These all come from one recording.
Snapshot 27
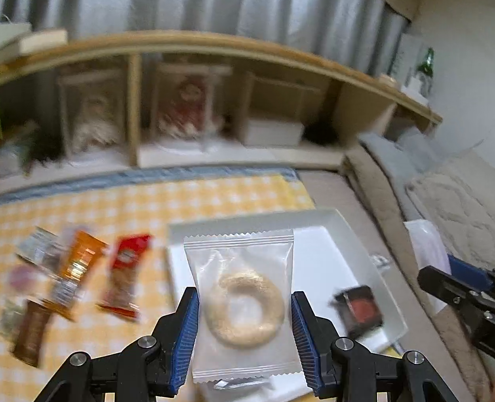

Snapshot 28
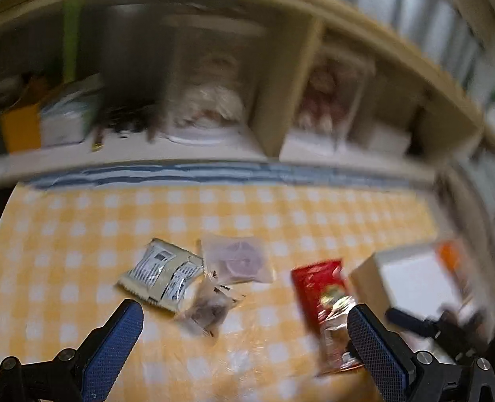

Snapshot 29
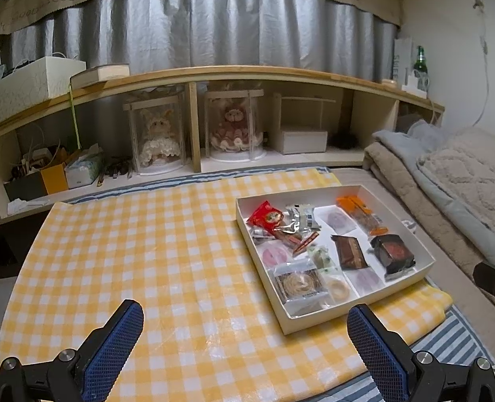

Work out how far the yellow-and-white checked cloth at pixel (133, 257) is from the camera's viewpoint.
Somewhere near 38.6 cm.
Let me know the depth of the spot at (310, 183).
Its depth is about 60.4 cm.
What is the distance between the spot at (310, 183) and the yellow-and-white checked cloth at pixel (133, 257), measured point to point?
I get 42.8 cm.
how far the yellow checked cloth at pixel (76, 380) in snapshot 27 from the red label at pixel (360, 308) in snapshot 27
Just about 37.9 cm.
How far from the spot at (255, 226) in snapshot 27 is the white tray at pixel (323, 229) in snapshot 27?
~14.7 cm
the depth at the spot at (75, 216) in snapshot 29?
Approximately 45.7 cm.
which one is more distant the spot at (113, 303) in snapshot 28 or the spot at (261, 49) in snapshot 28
The spot at (261, 49) in snapshot 28 sits farther back.
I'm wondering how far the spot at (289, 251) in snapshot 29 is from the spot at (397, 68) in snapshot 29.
That's roughly 101.1 cm.
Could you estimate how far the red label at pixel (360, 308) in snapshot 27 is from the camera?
33.3 cm from the camera.
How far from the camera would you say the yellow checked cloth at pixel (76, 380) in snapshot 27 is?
Looks like 4.8 cm.
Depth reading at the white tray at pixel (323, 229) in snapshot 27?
Maybe 47.9 cm.
